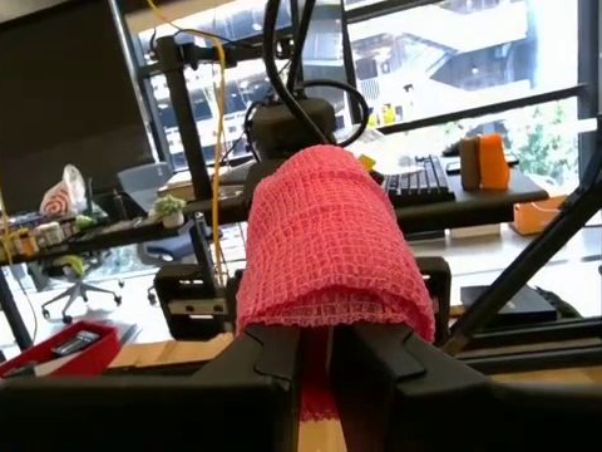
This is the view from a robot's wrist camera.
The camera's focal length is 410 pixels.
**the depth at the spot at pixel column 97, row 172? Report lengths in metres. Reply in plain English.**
Along the camera's viewing axis, the spot at pixel column 97, row 172 is 3.15 m out.

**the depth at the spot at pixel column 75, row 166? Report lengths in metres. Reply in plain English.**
Along the camera's viewing axis, the spot at pixel column 75, row 166 is 3.14 m out.

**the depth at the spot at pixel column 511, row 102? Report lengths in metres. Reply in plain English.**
Along the camera's viewing axis, the spot at pixel column 511, row 102 is 3.02 m out.

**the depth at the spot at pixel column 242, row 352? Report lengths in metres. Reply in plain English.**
Along the camera's viewing axis, the spot at pixel column 242, row 352 is 0.07 m out.

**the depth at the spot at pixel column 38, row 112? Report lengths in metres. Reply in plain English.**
Along the camera's viewing axis, the spot at pixel column 38, row 112 is 3.07 m out.

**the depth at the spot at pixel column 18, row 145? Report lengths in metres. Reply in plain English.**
Along the camera's viewing axis, the spot at pixel column 18, row 145 is 3.12 m out.

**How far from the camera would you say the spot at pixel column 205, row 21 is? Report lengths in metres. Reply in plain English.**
Looking through the camera, the spot at pixel column 205, row 21 is about 3.07 m away.

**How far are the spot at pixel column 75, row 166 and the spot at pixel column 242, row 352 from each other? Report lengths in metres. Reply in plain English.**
The segment joining the spot at pixel column 75, row 166 and the spot at pixel column 242, row 352 has a length of 3.60 m.

